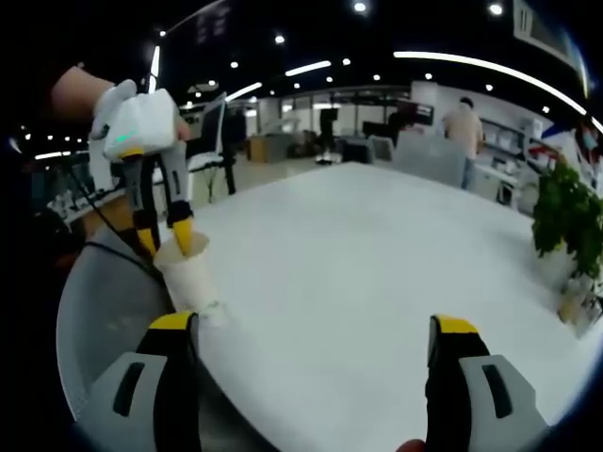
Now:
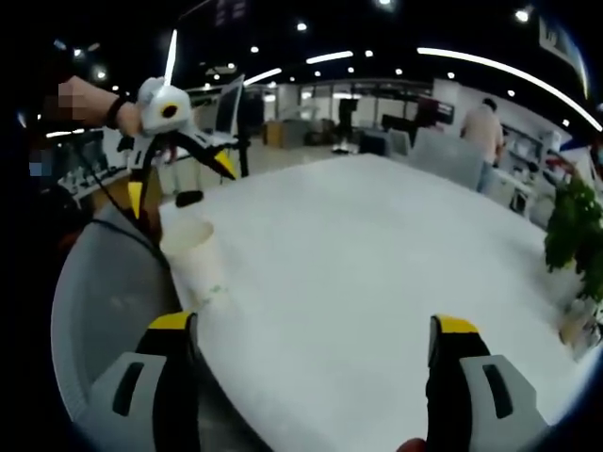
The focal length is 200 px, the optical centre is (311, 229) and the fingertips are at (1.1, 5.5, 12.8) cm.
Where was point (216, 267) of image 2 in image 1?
[212, 282]
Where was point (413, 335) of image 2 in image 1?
[409, 335]
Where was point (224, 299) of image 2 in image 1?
[222, 315]
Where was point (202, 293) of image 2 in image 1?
[199, 308]
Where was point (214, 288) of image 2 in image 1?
[212, 304]
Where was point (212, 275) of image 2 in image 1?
[209, 290]
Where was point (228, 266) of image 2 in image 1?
[223, 282]
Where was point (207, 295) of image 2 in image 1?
[205, 310]
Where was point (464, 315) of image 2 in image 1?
[463, 315]
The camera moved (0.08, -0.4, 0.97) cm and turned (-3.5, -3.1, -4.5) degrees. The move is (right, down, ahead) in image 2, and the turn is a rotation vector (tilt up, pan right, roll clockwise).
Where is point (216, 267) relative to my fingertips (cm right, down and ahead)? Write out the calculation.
In image 1: (212, 282)
Lens distortion: too large to triangulate
Estimated depth ≈ 22.1 cm
Right of the camera ≈ -11.6 cm
Down from the camera ≈ 4.7 cm
Offset = (right, down, depth) - fingertips = (-11.6, 4.7, 22.1) - (1.1, 5.5, 12.8) = (-12.7, -0.8, 9.3) cm
Between the fingers? no
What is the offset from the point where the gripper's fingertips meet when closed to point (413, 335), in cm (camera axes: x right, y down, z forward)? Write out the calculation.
In image 1: (409, 335)
Lens distortion: too large to triangulate
Estimated depth ≈ 21.4 cm
Right of the camera ≈ 13.6 cm
Down from the camera ≈ 14.2 cm
Offset = (right, down, depth) - fingertips = (13.6, 14.2, 21.4) - (1.1, 5.5, 12.8) = (12.5, 8.7, 8.6) cm
Between the fingers? no
